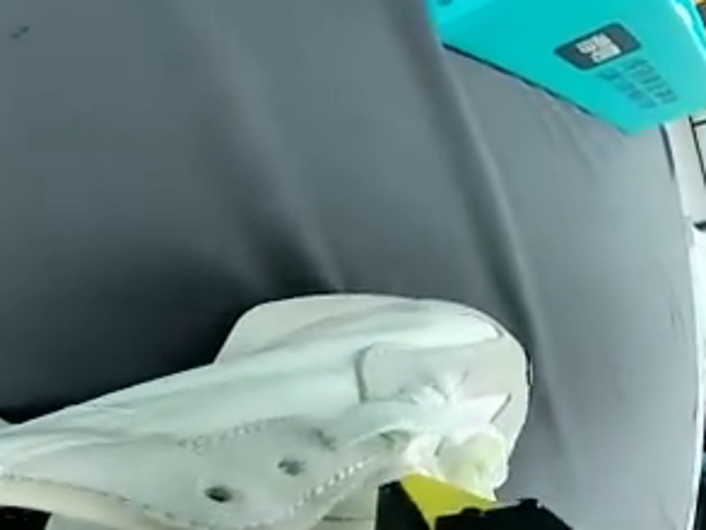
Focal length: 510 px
**Which of these is closer to the viewer: the point at x=160, y=208 or the point at x=603, y=78?
A: the point at x=160, y=208
B: the point at x=603, y=78**
A

**What's the z-distance of the point at x=230, y=321 from the camera?
A: 39.7 cm
B: 8.2 cm
C: 18.0 cm
D: 87.3 cm**
C

**The point at x=278, y=314 or the point at x=307, y=61: which one is farther away from the camera?
A: the point at x=278, y=314
B: the point at x=307, y=61**
B

**The point at x=548, y=112 — depth?
A: 77.9 cm
B: 37.3 cm**
B

**distance from camera to the point at x=666, y=314?
A: 31.4 cm
B: 11.0 cm
C: 53.1 cm
D: 18.6 cm**
C

**Roughly how far is the point at x=666, y=314 from the point at x=603, y=78 in the actual scene?
A: 19.6 cm
B: 52.1 cm
C: 32.0 cm
D: 84.9 cm**
C

**distance the point at x=548, y=112 and the point at x=278, y=314
A: 30.1 cm
B: 17.8 cm**
A

**What's the spatial distance between the point at x=230, y=321 and the point at x=160, y=208?
A: 3.1 cm
B: 4.9 cm**
B

